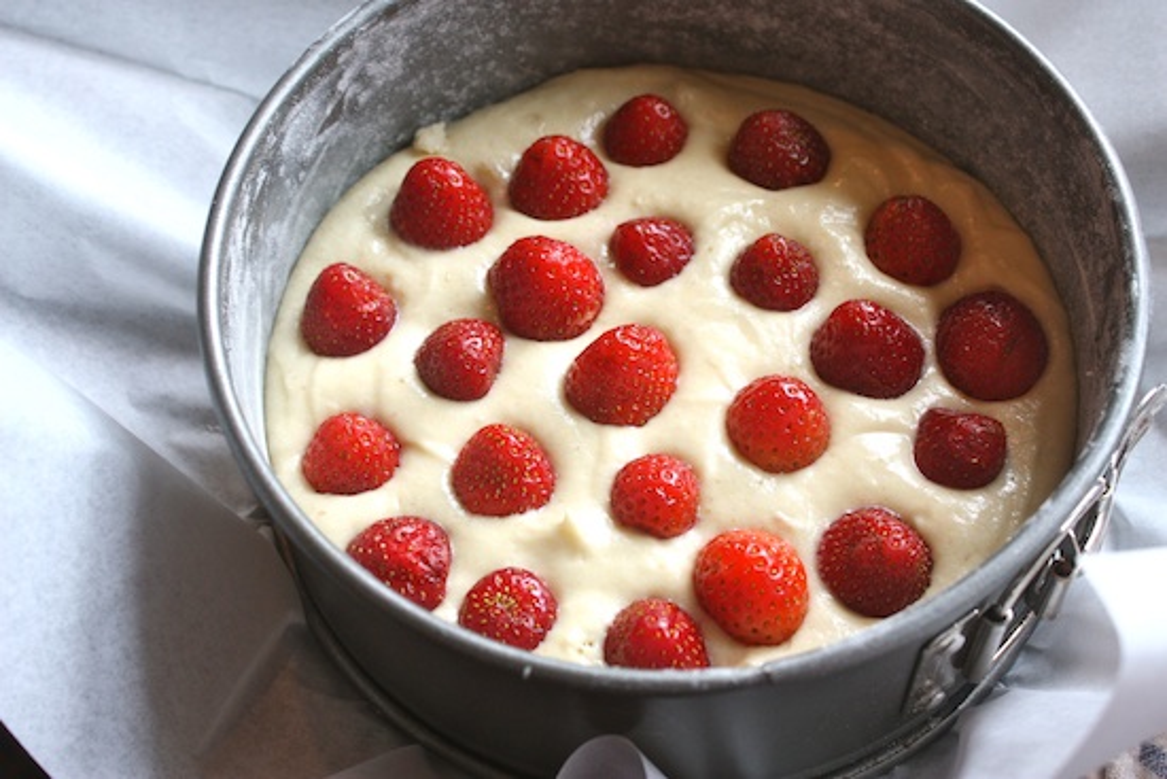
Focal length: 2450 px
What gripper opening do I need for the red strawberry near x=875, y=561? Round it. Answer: 3 cm.
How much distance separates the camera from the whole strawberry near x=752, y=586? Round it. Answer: 62 cm.
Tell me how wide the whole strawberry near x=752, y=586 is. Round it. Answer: 3 cm.
